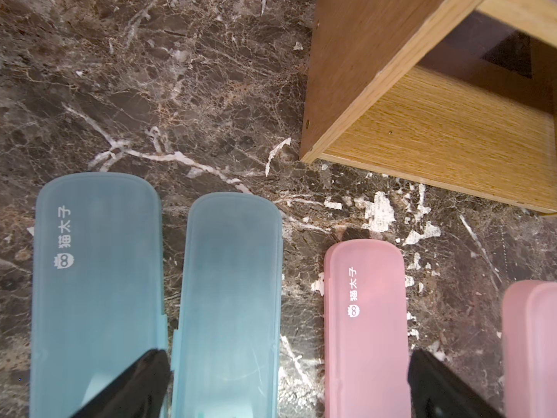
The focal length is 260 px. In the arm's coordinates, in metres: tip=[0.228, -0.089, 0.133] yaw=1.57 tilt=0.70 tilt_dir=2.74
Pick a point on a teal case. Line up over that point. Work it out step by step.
Teal case: pixel (227, 334)
Going straight down, the gripper lands at: (243, 312)
Error right in the image ≈ -0.011 m
Error up in the image ≈ -0.014 m
Image right, in the arm's axes = (cos(yaw), sin(yaw)) = (cos(1.57), sin(1.57)) = (0.001, 1.000)
Image up, in the arm's axes = (-sin(yaw), cos(yaw)) = (-1.000, 0.001)
Move = error right × image right + error up × image up = -0.011 × (0.001, 1.000) + (-0.014) × (-1.000, 0.001) = (0.014, -0.011) m
Target = tip + move = (0.228, -0.089) + (0.014, -0.011) = (0.242, -0.100) m
Length of the move = √(0.014² + (-0.011)²) = 0.018 m
Lined up before moving (within 0.02 m)? 0.018 < 0.02, so yes
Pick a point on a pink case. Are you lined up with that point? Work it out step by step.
Pink case: pixel (368, 393)
Going straight down, the gripper lands at: (243, 312)
Error right in the image ≈ 0.104 m
Error up in the image ≈ -0.064 m
Image right, in the arm's axes = (cos(yaw), sin(yaw)) = (cos(1.57), sin(1.57)) = (0.001, 1.000)
Image up, in the arm's axes = (-sin(yaw), cos(yaw)) = (-1.000, 0.001)
Move = error right × image right + error up × image up = 0.104 × (0.001, 1.000) + (-0.064) × (-1.000, 0.001) = (0.064, 0.104) m
Target = tip + move = (0.228, -0.089) + (0.064, 0.104) = (0.292, 0.015) m
Length of the move = √(0.064² + 0.104²) = 0.122 m
Lined up (within 0.02 m)? 0.122 ≥ 0.02, so no
